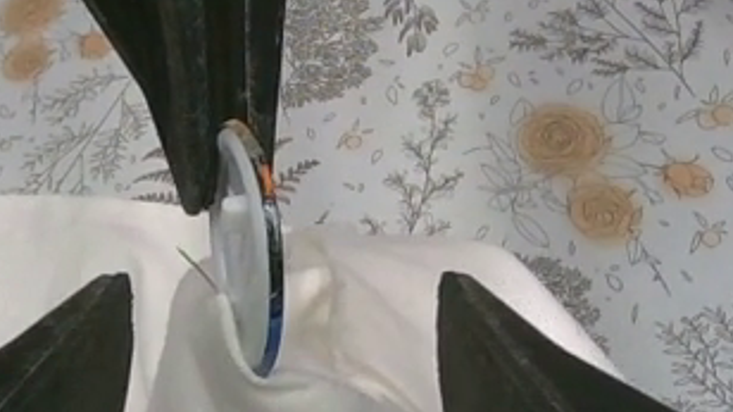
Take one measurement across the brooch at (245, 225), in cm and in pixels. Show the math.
Actual size ≈ 4.1 cm
Edges: (240, 122), (254, 371)
Size in pixels = sqrt((254 - 240)^2 + (371 - 122)^2) = 249 px
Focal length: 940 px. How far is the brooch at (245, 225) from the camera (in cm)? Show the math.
Depth = focal length * actual size / size in pixels = 940 * 4.1 / 249 = 15.5 cm
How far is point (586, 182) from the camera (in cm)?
40.2
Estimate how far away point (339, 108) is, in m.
0.45
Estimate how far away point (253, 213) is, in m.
0.14
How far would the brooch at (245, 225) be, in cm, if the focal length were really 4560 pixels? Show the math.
Depth = focal length * actual size / size in pixels = 4560 * 4.1 / 249 = 75.1 cm
